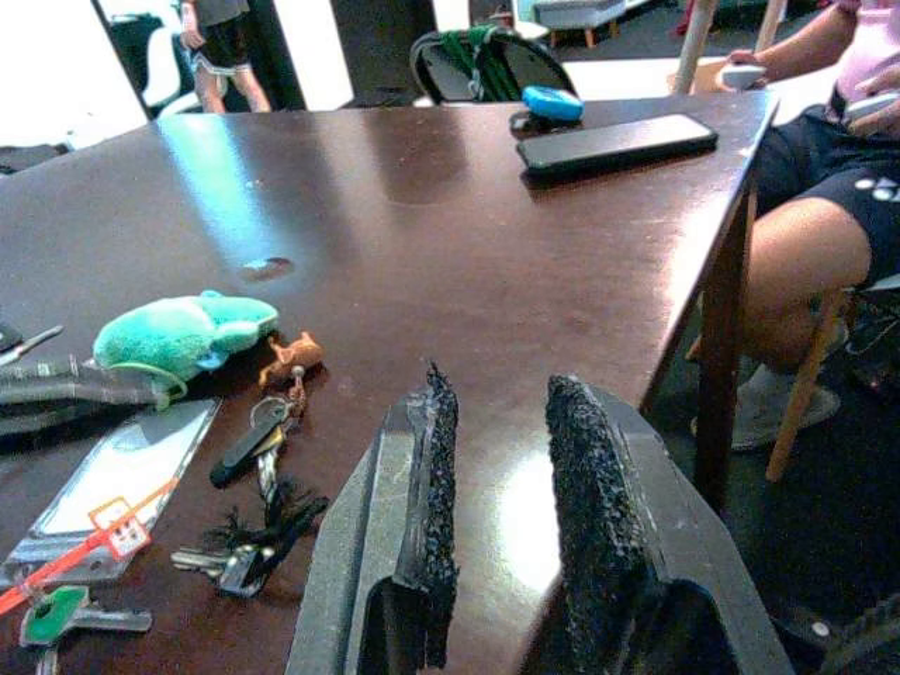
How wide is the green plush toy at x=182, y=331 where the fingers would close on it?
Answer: roughly 5 cm
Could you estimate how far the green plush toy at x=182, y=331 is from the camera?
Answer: I'd estimate 30 cm.
